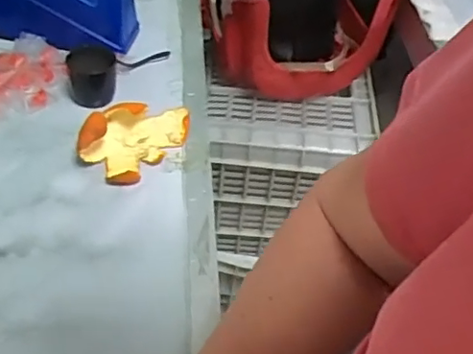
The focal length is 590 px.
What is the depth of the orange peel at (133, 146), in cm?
57.7
